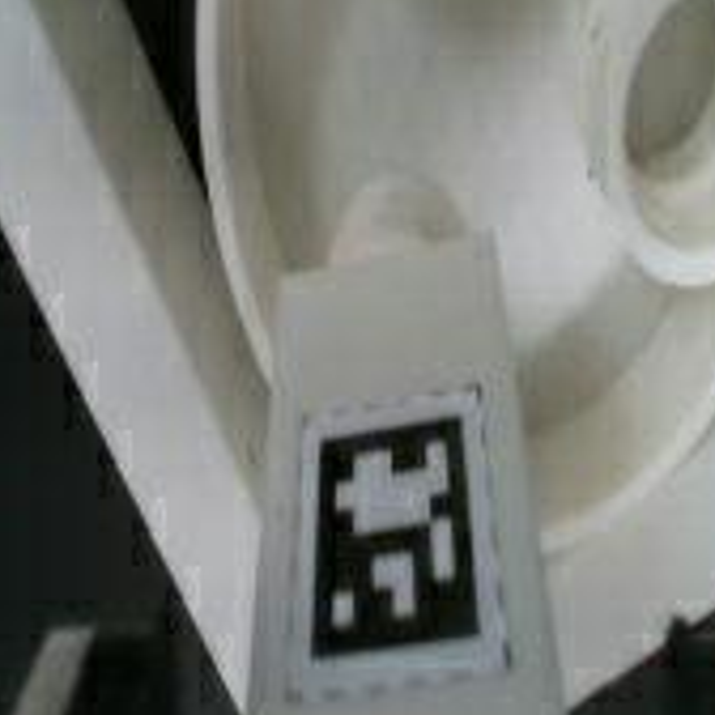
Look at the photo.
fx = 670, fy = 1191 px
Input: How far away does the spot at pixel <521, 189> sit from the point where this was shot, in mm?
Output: Roughly 133 millimeters from the viewpoint.
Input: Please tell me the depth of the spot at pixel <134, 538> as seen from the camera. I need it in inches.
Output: It's 6.8 inches away.
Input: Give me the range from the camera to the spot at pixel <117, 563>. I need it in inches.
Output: Around 6.9 inches.
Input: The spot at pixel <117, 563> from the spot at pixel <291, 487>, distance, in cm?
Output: Looks like 10.4 centimeters.
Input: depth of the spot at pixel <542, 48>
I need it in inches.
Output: It's about 5.0 inches away.
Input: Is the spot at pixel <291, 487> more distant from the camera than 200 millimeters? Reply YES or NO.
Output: NO
